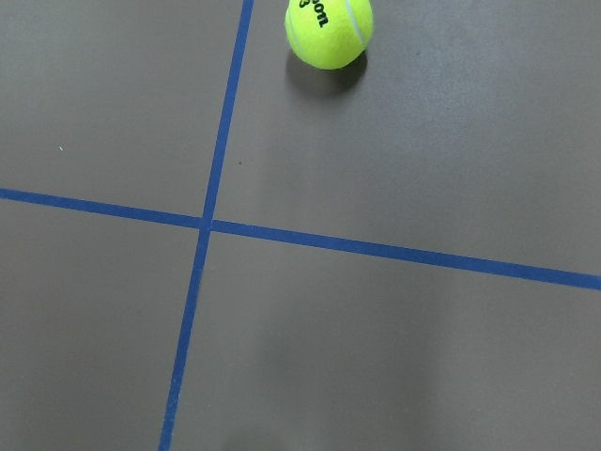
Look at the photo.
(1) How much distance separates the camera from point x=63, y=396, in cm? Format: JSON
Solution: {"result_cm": 38.5}
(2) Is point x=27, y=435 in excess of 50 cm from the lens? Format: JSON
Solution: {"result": false}
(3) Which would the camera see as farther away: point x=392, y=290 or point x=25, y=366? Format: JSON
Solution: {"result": "point x=25, y=366"}
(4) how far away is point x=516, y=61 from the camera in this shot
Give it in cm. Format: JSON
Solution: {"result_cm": 34.4}
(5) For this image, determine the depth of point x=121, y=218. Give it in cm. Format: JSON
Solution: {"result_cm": 39.4}
